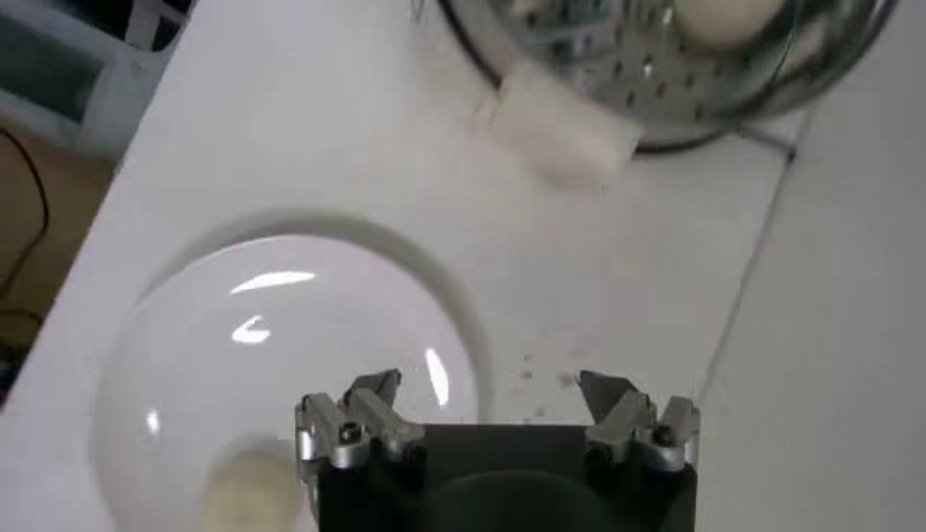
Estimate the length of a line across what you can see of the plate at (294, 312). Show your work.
Physical span ≈ 30.4 cm
Edge pixels: (92, 434), (436, 301)
Apparent span = sqrt((436 - 92)^2 + (434 - 301)^2) = 369 px
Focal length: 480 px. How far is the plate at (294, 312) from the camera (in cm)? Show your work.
Depth = focal length * physical span / apparent span = 480 * 30.4 / 369 = 39.5 cm
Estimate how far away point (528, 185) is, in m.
0.470
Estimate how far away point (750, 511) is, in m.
0.527
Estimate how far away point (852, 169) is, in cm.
54.1
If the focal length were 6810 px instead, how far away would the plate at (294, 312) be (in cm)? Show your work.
Depth = focal length * physical span / apparent span = 6810 * 30.4 / 369 = 561.0 cm
